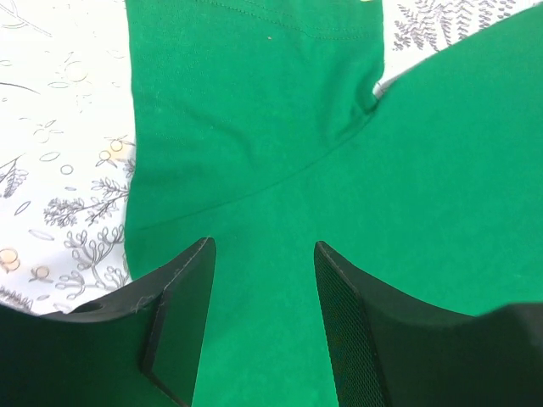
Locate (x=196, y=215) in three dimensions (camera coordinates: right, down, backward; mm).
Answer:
(-44, 6, -217)

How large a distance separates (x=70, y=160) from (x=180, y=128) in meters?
0.067

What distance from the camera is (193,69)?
0.673ft

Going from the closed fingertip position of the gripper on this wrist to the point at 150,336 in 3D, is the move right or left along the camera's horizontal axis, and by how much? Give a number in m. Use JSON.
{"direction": "left", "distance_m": 0.023}

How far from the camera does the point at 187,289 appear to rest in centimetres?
10.1

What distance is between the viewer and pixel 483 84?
0.845 feet

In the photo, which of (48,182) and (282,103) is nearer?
(48,182)

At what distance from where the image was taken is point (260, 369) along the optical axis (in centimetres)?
23.7

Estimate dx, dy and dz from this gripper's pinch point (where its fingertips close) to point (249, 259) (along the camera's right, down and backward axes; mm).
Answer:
(-9, 18, -79)

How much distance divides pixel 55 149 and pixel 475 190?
0.304 meters

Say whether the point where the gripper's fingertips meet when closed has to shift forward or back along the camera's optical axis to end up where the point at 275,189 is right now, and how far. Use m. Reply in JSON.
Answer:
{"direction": "forward", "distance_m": 0.079}

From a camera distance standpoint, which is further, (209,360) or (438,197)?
(438,197)

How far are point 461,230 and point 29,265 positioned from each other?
0.311 m

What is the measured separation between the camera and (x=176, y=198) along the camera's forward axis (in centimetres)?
21.2

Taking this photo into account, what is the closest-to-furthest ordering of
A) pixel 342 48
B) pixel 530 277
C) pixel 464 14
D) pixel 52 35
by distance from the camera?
pixel 52 35
pixel 342 48
pixel 464 14
pixel 530 277

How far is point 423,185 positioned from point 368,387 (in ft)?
0.716

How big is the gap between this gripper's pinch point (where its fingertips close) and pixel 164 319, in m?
0.074

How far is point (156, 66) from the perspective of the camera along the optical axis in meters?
0.200

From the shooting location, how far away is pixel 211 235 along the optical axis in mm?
220

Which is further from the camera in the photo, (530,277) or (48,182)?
(530,277)

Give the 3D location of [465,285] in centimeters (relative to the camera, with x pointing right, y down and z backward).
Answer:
(17.0, 6.7, -27.9)

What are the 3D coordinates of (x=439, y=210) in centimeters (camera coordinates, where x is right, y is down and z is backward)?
(13.9, 0.3, -26.3)

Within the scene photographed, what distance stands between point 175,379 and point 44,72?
185 mm

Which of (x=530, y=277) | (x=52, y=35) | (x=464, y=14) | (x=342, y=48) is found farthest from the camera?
(x=530, y=277)

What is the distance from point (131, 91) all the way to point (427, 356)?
0.203 meters

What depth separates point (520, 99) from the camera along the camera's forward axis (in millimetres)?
269

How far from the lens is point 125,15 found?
192 millimetres
